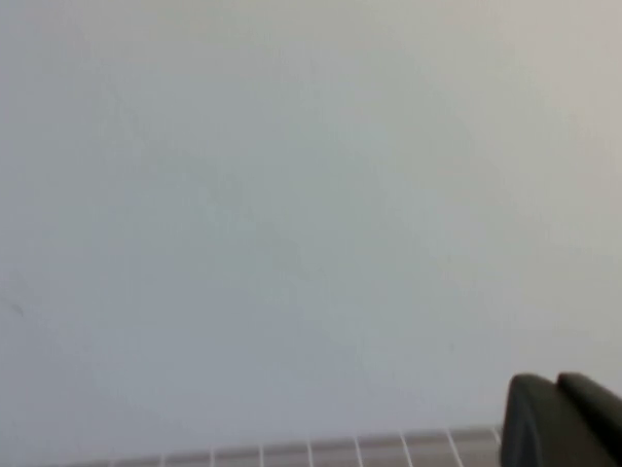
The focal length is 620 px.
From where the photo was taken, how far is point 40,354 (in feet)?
1.820

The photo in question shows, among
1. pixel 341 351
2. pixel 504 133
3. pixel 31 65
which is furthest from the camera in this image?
pixel 341 351

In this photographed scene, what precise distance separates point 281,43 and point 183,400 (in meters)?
0.341

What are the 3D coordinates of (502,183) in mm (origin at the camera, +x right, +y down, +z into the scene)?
(166, -43, 546)

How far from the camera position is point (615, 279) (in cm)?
60.4

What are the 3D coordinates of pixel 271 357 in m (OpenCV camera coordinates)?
(-0.037, 0.118, 0.589)

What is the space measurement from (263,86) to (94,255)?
0.200m

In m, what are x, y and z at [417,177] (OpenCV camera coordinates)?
(0.091, -0.048, 0.534)

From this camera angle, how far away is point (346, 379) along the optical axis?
612mm

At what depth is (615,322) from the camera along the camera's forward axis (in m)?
0.626

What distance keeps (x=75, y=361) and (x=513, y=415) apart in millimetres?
520

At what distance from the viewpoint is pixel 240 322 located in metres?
0.568

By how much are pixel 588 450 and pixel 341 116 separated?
1.429 ft

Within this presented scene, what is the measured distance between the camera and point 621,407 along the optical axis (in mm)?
100

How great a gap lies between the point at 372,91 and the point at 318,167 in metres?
0.074

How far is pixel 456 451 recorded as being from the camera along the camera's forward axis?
630 mm

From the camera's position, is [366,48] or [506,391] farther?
[506,391]

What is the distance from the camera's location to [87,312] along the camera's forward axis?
21.42 inches

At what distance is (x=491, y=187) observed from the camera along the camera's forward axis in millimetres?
547

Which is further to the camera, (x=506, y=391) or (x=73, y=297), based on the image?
(x=506, y=391)

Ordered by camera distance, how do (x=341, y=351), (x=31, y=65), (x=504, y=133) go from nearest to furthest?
(x=31, y=65) < (x=504, y=133) < (x=341, y=351)

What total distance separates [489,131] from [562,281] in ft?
0.569

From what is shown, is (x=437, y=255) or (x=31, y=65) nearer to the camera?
(x=31, y=65)
